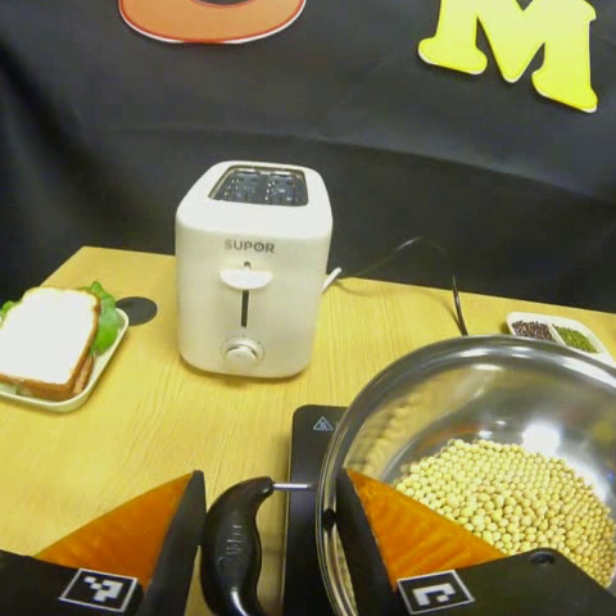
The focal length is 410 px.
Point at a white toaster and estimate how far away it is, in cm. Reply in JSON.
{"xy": [254, 211], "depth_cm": 28.4}
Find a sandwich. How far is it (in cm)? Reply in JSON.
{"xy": [60, 322], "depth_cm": 31.5}
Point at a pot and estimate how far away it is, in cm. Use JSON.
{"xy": [511, 390], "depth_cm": 21.4}
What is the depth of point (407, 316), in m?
0.471
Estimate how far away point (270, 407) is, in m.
0.316
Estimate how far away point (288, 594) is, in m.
0.146
